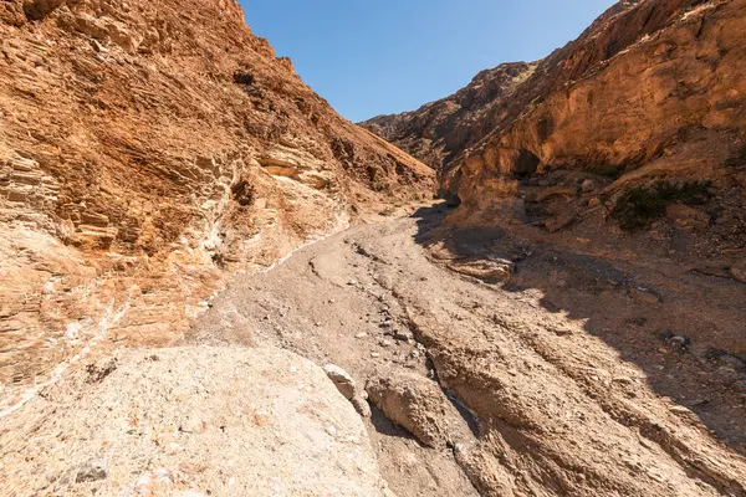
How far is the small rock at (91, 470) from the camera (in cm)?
284.0
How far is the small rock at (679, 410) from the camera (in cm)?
426.0
